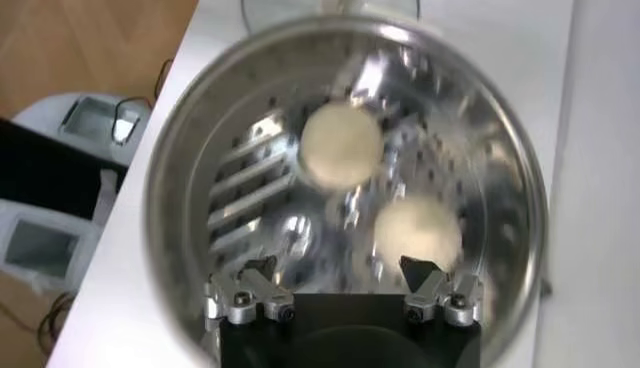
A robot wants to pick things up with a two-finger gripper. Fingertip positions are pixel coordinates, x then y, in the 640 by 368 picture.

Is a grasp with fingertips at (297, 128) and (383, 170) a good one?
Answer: Yes

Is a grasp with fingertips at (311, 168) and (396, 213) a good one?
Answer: No

